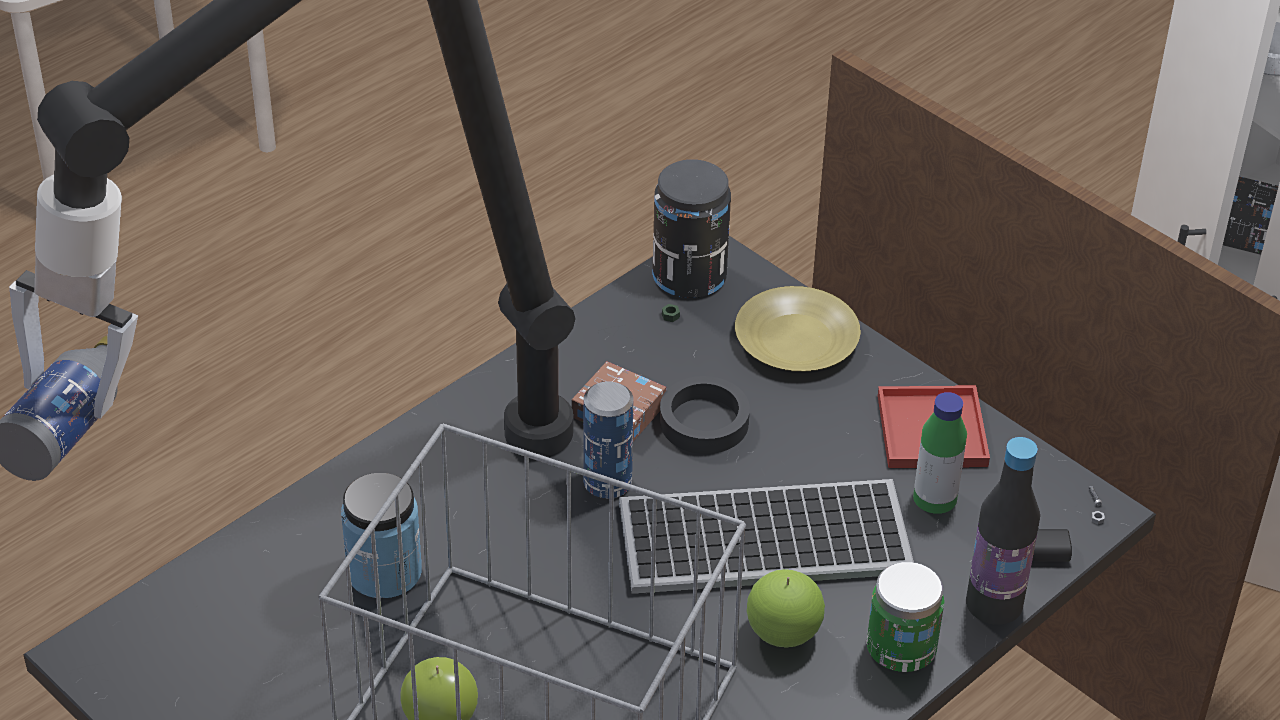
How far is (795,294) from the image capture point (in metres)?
2.835

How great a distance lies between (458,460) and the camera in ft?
8.688

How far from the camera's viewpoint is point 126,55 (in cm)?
427.3

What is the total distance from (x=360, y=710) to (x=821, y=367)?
69.0 centimetres

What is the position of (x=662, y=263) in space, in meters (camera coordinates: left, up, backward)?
(-0.027, 0.114, -2.826)

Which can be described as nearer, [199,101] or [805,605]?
[805,605]

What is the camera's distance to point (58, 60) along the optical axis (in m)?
4.259

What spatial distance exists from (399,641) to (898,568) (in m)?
0.514

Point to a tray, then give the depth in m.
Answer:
(911,416), 2.706 m

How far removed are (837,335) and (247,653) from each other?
79.4cm

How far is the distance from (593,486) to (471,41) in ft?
1.883

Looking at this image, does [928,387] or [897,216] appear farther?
[897,216]

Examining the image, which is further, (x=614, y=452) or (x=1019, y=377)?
(x=1019, y=377)

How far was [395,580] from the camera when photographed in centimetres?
247.8

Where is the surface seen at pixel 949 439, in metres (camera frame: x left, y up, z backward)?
(-0.327, -0.084, -2.528)

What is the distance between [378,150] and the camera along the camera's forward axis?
4.086 meters

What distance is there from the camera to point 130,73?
6.741ft

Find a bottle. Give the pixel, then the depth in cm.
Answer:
(52, 414), 220.6 cm

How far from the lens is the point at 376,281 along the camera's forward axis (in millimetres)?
3840
